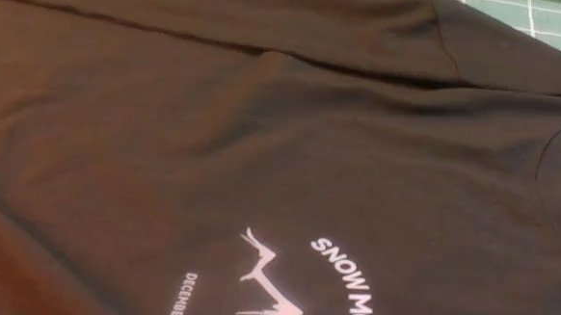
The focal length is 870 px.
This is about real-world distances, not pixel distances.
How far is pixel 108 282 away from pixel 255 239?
0.06 metres

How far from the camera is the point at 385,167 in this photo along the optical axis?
0.42 meters

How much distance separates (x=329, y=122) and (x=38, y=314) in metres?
0.18

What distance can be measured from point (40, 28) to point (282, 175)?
7.29 inches

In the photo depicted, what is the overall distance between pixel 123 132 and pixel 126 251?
8.8cm

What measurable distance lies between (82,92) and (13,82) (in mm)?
34

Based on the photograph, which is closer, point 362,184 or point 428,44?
point 362,184

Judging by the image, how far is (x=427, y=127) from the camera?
17.83 inches

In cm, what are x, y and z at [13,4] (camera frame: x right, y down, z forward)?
(-15.1, -8.8, 53.7)

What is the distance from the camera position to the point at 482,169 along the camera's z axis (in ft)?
1.39

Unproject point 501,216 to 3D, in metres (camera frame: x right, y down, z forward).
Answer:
(0.101, 0.027, 0.393)

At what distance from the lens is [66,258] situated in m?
0.36

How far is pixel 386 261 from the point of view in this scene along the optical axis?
36.4 centimetres

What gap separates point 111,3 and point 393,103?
0.609 ft

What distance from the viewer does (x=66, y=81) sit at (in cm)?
46.9

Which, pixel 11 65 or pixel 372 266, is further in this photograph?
pixel 11 65

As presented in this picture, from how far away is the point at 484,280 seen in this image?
0.36 m

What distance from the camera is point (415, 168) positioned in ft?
1.39

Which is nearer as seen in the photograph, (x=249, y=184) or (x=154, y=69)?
(x=249, y=184)

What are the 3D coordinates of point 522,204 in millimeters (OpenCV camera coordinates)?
(113, 23, 400)

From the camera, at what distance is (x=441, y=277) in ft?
1.17
